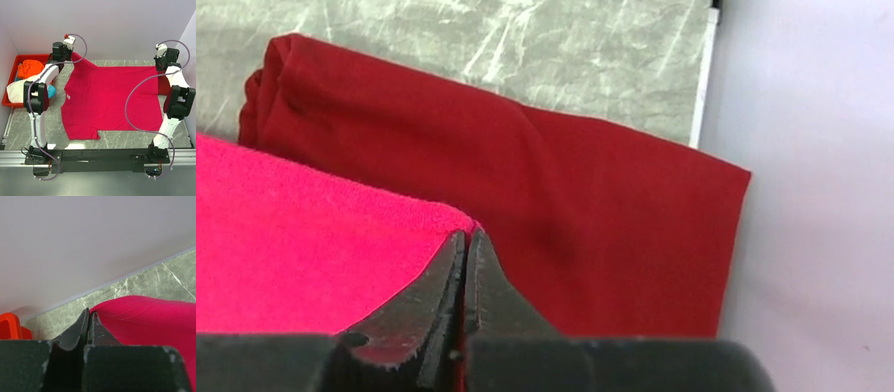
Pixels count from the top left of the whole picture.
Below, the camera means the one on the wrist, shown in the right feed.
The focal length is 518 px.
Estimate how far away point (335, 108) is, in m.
0.249
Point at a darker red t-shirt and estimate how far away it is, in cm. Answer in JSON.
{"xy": [582, 200], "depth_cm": 27.7}
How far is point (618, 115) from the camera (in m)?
0.312
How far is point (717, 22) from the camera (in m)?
0.350
